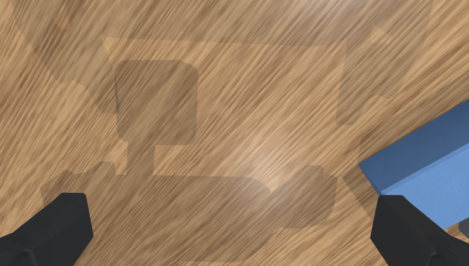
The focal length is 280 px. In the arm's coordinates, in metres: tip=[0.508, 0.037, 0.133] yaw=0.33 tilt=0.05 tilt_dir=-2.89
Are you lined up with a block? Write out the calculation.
Block: at (428, 168)
Spot straight below the gripper: (238, 155)
Gap right in the image: about 0.087 m
Gap up in the image: about 0.009 m (as if seen from straight overhead; perspective puts the point's pixel below the landing spot)
Image right, in the arm's axes = (cos(yaw), sin(yaw)) = (cos(0.33), sin(0.33)) = (0.946, 0.324)
Image up, in the arm's axes = (-sin(yaw), cos(yaw)) = (-0.324, 0.946)
Move = gap right * image right + gap up * image up = 0.087 * (0.946, 0.324) + 0.009 * (-0.324, 0.946) = (0.079, 0.037) m
New position = tip + move = (0.508, 0.037) + (0.079, 0.037) = (0.587, 0.074) m
Length of the move = sqrt(0.079^2 + 0.037^2) = 0.087 m
Lined up (within 0.02 m)? 0.087 >= 0.02, so no
